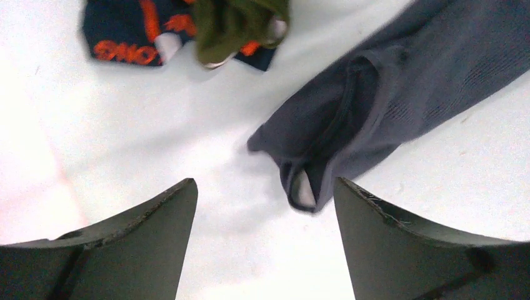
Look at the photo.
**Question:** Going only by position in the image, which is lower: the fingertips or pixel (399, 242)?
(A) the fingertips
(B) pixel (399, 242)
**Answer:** B

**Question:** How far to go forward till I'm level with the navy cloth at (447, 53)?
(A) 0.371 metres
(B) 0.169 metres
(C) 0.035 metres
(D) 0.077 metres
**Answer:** D

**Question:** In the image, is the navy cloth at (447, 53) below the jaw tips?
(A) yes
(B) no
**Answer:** B

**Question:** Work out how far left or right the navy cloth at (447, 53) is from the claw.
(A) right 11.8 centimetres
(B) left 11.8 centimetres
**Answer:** A

